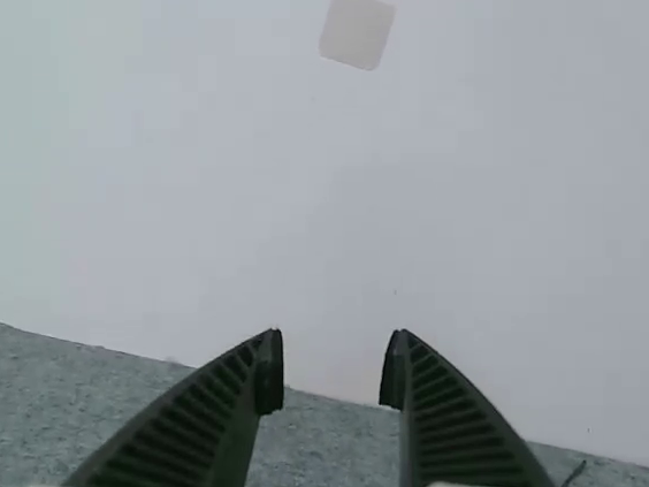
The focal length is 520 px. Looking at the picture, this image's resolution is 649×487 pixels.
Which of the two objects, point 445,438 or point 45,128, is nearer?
point 445,438

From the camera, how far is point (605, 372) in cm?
50.4

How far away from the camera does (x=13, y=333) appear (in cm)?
49.9

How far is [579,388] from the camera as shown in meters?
0.51

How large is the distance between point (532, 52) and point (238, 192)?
0.880 ft

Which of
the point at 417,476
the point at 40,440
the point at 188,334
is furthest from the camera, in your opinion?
the point at 188,334

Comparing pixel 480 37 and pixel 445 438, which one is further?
pixel 480 37

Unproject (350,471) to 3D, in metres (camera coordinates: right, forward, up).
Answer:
(0.020, 0.407, -0.177)

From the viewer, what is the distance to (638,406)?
1.685 feet

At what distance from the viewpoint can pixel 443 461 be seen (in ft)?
0.28

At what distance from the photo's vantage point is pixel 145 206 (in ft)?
1.53

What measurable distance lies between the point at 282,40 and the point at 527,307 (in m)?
0.32

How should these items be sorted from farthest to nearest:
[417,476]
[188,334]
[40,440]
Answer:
[188,334] → [40,440] → [417,476]

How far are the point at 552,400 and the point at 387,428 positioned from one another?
0.17 meters

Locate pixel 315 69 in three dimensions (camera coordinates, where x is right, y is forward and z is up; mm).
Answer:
(-7, 425, 142)

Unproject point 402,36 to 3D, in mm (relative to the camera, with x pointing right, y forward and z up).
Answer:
(62, 418, 166)

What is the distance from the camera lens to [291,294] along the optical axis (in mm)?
490

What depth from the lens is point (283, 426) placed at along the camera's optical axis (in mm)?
441

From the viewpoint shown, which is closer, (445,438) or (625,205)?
(445,438)

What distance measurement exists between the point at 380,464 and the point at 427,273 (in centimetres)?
16.9

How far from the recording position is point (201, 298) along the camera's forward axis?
49.4 cm

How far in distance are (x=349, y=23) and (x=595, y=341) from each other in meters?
0.36

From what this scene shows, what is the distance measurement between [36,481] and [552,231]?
44.6 cm
